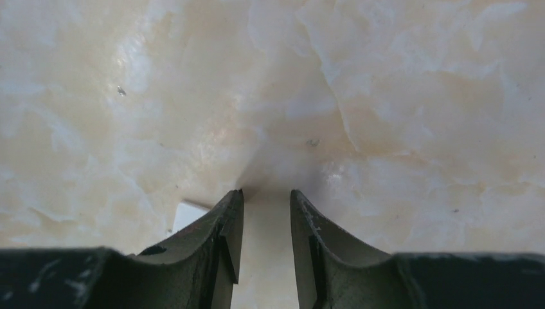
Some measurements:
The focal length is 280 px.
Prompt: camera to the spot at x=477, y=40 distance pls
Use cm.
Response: 12.7 centimetres

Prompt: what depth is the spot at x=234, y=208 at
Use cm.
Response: 11.3 centimetres

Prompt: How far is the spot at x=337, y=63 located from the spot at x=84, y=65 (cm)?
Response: 12.6 centimetres

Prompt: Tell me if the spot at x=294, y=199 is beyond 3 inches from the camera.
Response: Yes

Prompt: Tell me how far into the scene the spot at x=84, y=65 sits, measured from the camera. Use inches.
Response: 5.4 inches

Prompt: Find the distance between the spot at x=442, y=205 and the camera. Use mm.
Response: 148 millimetres

